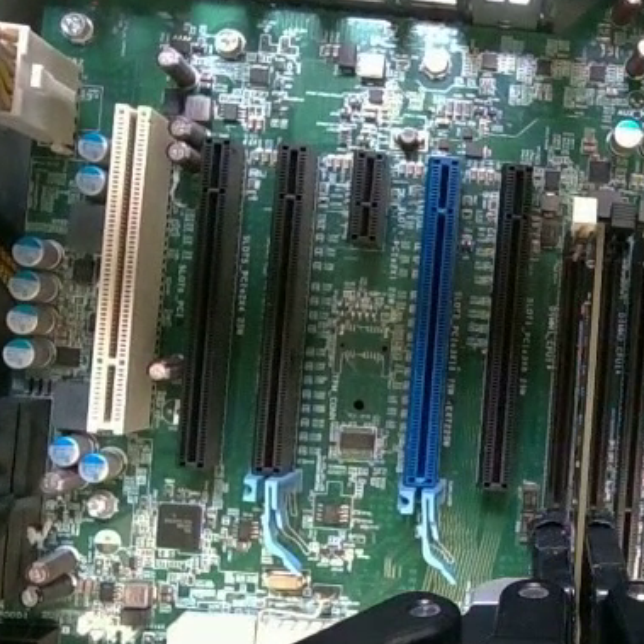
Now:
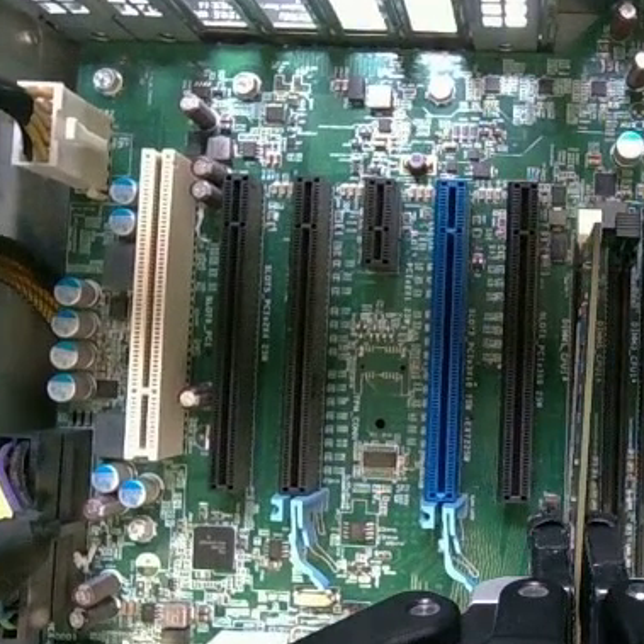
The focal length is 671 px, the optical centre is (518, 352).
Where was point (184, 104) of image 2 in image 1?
[162, 59]
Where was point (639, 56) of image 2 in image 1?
[642, 44]
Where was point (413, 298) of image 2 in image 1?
[398, 277]
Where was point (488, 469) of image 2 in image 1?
[468, 455]
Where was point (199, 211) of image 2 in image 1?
[174, 174]
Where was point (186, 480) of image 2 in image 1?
[151, 455]
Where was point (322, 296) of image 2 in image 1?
[303, 270]
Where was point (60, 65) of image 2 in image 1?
[23, 5]
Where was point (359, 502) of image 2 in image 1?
[334, 483]
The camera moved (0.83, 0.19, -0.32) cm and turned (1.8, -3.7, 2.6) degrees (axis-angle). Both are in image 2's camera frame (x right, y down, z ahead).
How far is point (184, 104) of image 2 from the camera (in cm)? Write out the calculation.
Same point in image 1: (162, 59)
Lens distortion: small
With the camera's turn undone = (162, 59) rotated by (-1.8, 3.7, -2.6) degrees = (208, 107)
Disparity in x = 208 − 184 = 24 px
Pixels from centre = 208 − 518 = -310 px
Depth = (focal length × move right − pixels from centre × move ahead) / disparity = (671 × 0.83 − (-310) × (-0.32)) / 24 = (556.93 − 99.2) / 24 = 457.73 / 24 = 19.1 cm
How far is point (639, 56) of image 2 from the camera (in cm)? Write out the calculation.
Same point in image 1: (642, 44)
Lens distortion: small
With the camera's turn undone = (642, 44) rotated by (-1.8, 3.7, -2.6) degrees = (672, 59)
Disparity in x = 672 − 639 = 33 px
Pixels from centre = 672 − 518 = 154 px
Depth = (focal length × move right − pixels from centre × move ahead) / disparity = (671 × 0.83 − 154 × (-0.32)) / 33 = (556.93 − (-49.28)) / 33 = 606.21 / 33 = 18.4 cm
